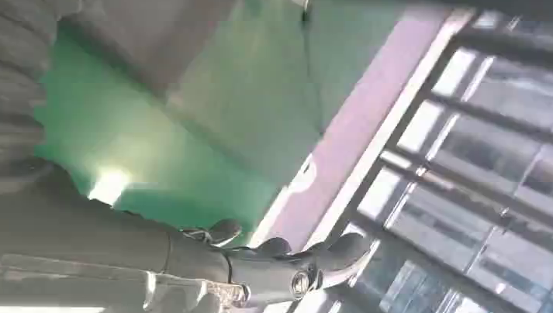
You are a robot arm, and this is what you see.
Input: How far away from the viewer does the green conveyor at (x=110, y=184) sit (cm)? Round it. Leave out the unit.
Output: 36
Input: How much larger is the depth of the surface at (x=264, y=98) than that of the surface at (x=150, y=8) (cm)? Round it. Leave out the unit.
Output: 19
Input: Is the surface at (x=252, y=167) farther from the camera than the surface at (x=164, y=119), or is it the other way around?
Output: surface at (x=252, y=167)
Input: Check which of the surface at (x=112, y=146) and the surface at (x=201, y=157) is farther from the camera.
Output: surface at (x=201, y=157)
Input: the depth at the surface at (x=172, y=113) (cm)? Round it. Leave out the unit.
Output: 38
